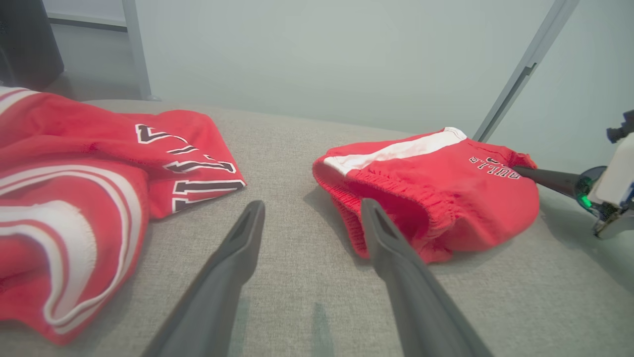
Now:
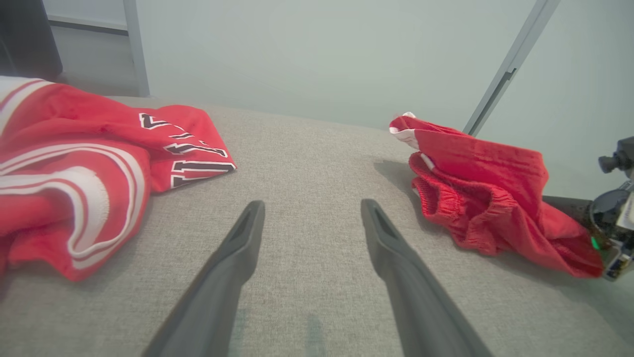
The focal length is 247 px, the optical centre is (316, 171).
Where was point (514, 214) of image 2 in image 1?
moved
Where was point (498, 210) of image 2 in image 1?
moved
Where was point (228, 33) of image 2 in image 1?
[232, 29]
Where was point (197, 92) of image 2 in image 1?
[201, 92]
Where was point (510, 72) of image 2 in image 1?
[530, 67]
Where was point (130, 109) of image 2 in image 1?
[125, 120]
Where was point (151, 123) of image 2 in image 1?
[149, 135]
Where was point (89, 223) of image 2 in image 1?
[71, 278]
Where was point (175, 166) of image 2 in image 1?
[177, 187]
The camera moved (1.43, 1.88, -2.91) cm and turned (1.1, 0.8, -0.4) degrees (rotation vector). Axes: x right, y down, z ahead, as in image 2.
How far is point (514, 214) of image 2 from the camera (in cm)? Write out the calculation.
Same point in image 1: it moved, so can't triangulate
Depth ≈ 19.0 cm
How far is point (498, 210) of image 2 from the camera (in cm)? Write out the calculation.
Same point in image 1: it moved, so can't triangulate
Depth ≈ 18.8 cm
